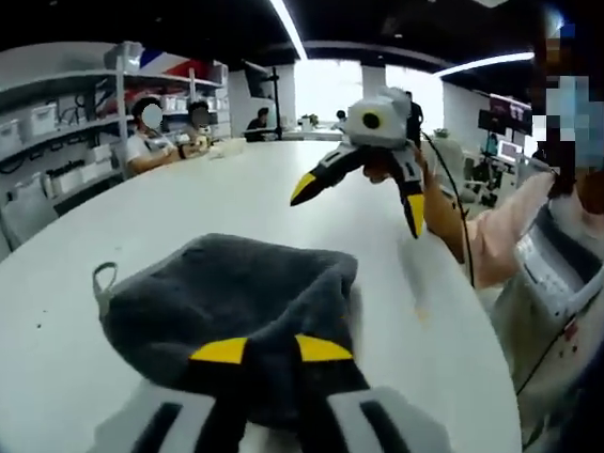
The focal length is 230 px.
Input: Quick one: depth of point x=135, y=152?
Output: 44.2 in
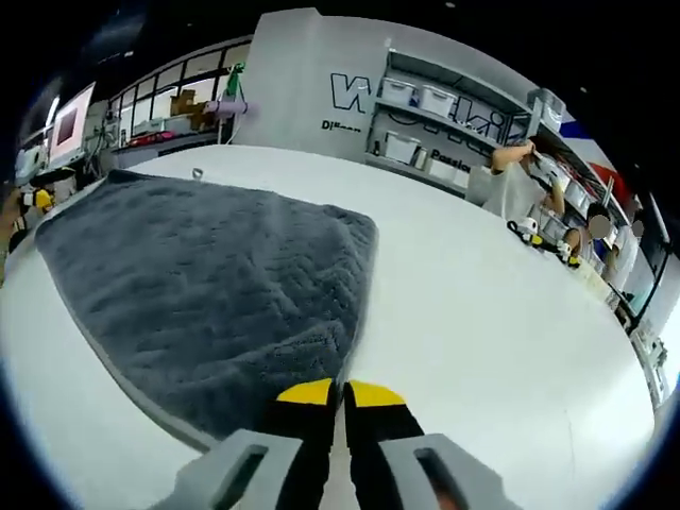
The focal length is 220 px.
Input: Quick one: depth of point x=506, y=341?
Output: 7.0 in
